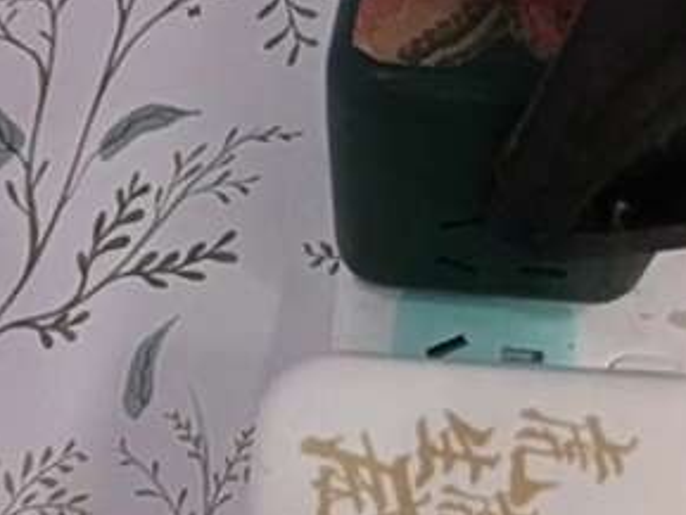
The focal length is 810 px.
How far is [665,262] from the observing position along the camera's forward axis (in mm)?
151

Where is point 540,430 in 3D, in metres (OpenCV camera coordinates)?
(0.020, 0.018, 0.082)

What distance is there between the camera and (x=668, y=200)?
3.91 inches

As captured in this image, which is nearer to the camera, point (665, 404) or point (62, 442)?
point (665, 404)

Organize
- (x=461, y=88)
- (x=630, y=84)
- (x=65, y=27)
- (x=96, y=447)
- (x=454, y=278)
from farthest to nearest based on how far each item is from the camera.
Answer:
(x=65, y=27), (x=96, y=447), (x=454, y=278), (x=461, y=88), (x=630, y=84)

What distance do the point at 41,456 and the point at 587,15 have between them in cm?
15.2

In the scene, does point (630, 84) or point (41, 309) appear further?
point (41, 309)

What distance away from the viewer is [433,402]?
84mm

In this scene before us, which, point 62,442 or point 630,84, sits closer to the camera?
point 630,84

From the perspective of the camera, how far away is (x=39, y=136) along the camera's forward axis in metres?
0.21

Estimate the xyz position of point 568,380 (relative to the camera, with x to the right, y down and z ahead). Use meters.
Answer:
(0.024, 0.013, 0.084)

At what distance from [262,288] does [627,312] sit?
83mm

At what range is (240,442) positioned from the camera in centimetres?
17.3

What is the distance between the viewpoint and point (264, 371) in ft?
0.59

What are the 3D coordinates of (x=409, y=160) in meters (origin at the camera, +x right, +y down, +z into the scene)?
(0.009, -0.013, 0.109)

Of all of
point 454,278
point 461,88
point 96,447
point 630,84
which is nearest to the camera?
point 630,84

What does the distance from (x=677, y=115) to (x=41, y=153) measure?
17.5cm

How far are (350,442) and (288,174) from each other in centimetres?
12.2

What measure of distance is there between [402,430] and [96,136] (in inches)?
5.91

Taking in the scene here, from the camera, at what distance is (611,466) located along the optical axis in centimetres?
8.0

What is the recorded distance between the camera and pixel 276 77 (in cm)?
21.0

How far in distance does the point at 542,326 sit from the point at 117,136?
12.1 centimetres

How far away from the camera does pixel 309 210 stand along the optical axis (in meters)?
0.19
